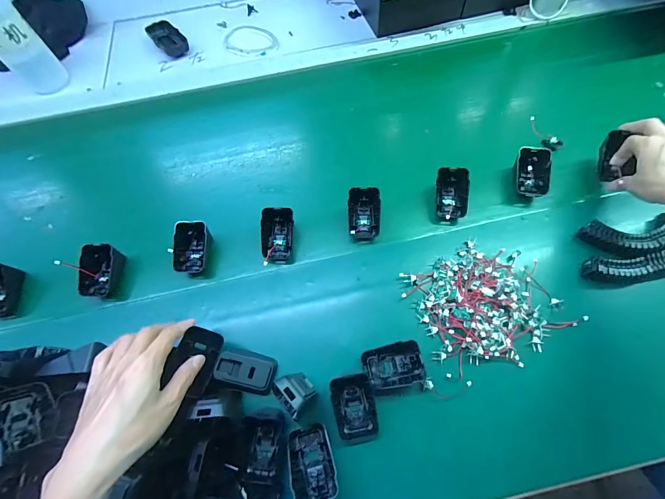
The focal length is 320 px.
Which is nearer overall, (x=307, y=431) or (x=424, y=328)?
(x=307, y=431)

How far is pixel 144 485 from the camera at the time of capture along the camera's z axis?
1.042 feet

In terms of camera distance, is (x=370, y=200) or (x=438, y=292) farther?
(x=370, y=200)

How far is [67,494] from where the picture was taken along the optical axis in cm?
22.4

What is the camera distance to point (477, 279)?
0.40 m

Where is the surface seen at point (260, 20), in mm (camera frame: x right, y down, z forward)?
(-161, -512, 714)

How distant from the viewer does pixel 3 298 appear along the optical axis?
440 millimetres

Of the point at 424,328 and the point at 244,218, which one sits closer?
the point at 424,328

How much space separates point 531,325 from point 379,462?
234mm

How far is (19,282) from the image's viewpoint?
1.487ft

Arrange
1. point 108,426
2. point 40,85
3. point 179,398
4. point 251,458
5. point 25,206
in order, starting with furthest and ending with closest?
point 40,85 → point 25,206 → point 251,458 → point 179,398 → point 108,426

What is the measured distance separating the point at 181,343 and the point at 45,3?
0.81m

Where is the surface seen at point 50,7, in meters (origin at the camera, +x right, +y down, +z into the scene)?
(-0.591, -0.507, 0.669)

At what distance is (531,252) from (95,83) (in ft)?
2.85

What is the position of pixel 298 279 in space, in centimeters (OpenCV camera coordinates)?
(-4.5, 4.0, 42.6)

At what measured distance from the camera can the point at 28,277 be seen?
1.510 feet

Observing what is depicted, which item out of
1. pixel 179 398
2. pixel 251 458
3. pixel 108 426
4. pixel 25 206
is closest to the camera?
pixel 108 426

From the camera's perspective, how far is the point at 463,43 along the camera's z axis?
66.5 cm

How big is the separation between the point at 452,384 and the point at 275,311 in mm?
230

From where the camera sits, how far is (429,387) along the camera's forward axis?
35.7 cm

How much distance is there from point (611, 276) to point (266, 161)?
1.662 ft

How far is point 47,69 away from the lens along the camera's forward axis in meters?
0.63

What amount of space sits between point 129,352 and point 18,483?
16.3 cm
